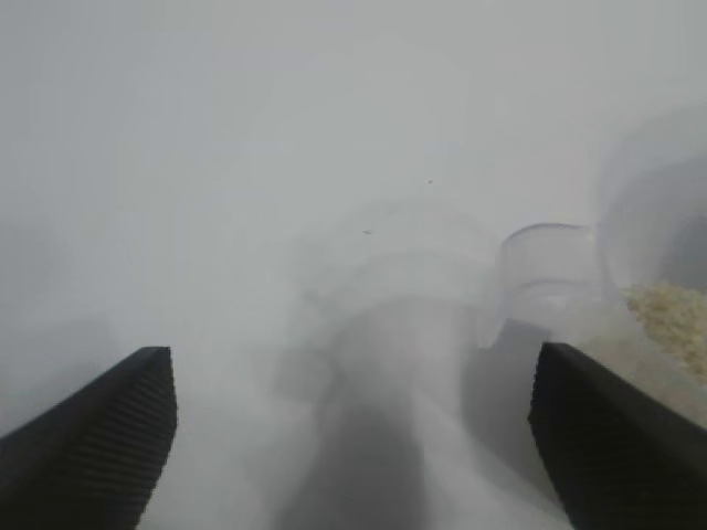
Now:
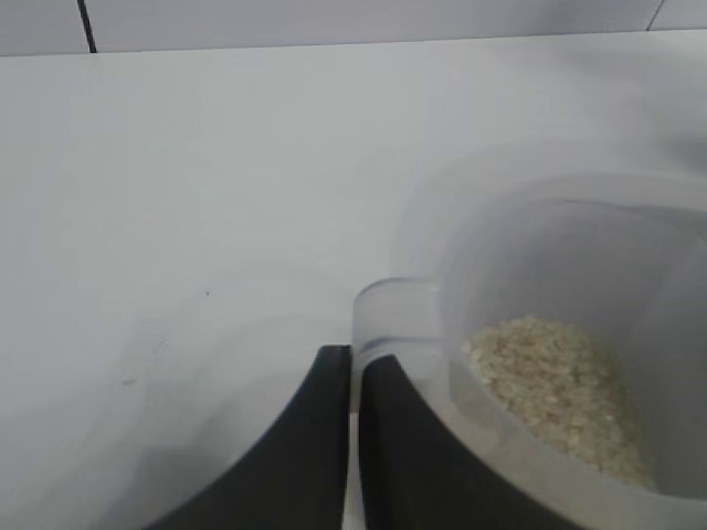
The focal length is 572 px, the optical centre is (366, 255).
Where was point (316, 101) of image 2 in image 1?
[557, 29]
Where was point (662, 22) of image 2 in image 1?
out of view
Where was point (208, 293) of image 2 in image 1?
[444, 181]
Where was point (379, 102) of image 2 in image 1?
[622, 36]
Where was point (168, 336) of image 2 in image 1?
[409, 208]
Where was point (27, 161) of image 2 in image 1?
[304, 55]
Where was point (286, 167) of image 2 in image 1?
[522, 86]
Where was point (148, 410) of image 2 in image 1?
[391, 259]
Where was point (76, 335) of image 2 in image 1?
[338, 193]
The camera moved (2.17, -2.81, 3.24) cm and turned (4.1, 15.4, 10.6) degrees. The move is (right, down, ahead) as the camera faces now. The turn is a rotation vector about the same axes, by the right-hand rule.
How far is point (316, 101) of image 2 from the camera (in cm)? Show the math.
Same point in image 1: (557, 29)
Lens distortion: small
With the camera's turn undone = (557, 29) rotated by (-4.1, -15.4, -10.6) degrees = (357, 68)
Disparity in x = 357 − 316 = 41 px
Pixels from centre = 357 − 366 = -9 px
Depth = (focal length × move right − pixels from centre × move ahead) ÷ disparity = (572 × 2.17 − (-9) × 3.24) ÷ 41 = (1241.24 − (-29.16)) ÷ 41 = 1270.4 ÷ 41 = 31.0 cm
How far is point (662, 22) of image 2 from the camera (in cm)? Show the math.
Same point in image 1: out of view, so can't triangulate
Depth by eye ≈ 43.8 cm
